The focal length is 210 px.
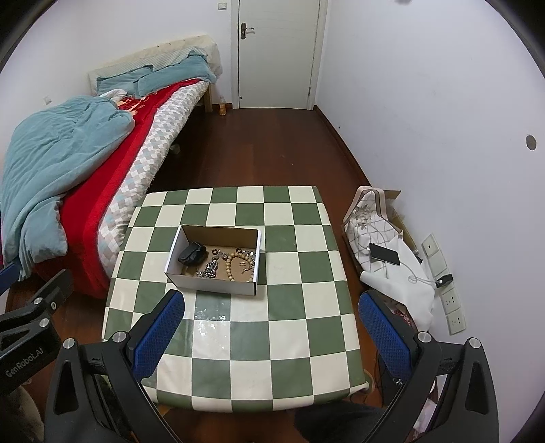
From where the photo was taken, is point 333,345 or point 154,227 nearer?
point 333,345

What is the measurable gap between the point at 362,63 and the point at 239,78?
1.319m

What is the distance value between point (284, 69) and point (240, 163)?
4.315 ft

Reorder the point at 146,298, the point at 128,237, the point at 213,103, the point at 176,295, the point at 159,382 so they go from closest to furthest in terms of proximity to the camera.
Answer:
1. the point at 176,295
2. the point at 159,382
3. the point at 146,298
4. the point at 128,237
5. the point at 213,103

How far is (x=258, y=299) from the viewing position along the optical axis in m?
0.414

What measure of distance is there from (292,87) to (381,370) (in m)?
2.518

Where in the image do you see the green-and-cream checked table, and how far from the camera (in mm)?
(273,340), 363 mm

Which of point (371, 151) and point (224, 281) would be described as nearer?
point (224, 281)

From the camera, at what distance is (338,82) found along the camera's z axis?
4.674 ft

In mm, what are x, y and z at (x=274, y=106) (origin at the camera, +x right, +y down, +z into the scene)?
(31, -1429, 2097)

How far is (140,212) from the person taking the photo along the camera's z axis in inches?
21.08

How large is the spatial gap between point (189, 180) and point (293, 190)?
92.6cm

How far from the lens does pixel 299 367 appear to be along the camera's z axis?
33.2 centimetres

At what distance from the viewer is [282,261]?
469 millimetres

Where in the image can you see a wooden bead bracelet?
(238, 263)

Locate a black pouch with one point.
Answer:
(191, 255)

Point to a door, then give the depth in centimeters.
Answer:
(277, 50), 153.8 centimeters

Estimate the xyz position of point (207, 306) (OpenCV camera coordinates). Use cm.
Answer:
(-13.0, 15.2, 39.6)

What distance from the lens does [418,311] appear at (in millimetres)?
573

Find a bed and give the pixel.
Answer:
(84, 163)

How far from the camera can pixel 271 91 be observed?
1.945 m

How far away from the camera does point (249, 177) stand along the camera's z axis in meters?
1.319

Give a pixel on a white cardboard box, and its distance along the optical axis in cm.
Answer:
(211,284), 38.2 cm
